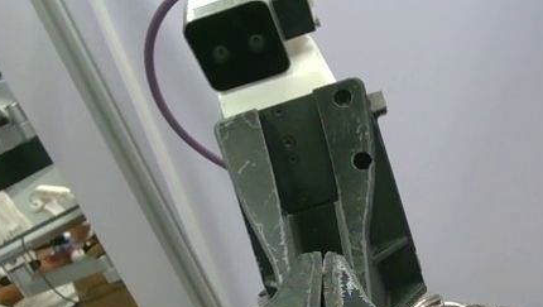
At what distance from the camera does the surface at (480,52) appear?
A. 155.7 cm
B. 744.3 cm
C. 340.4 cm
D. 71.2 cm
D
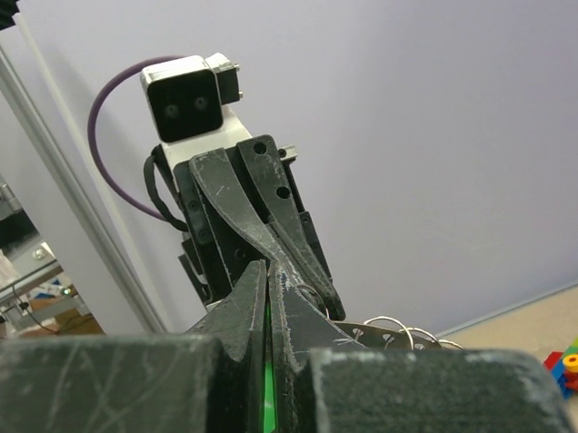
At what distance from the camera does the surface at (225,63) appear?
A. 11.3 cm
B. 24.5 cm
B
